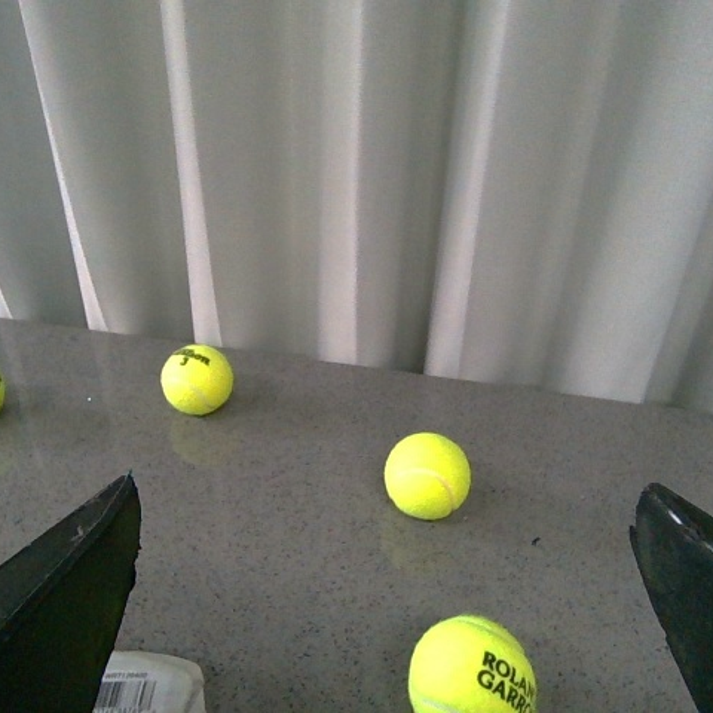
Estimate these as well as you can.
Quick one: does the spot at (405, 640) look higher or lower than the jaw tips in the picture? lower
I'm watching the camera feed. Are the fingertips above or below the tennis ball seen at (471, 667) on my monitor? above
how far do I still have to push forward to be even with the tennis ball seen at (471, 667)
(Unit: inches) roughly 4 inches
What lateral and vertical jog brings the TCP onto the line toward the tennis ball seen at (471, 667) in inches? right by 3 inches, then down by 8 inches
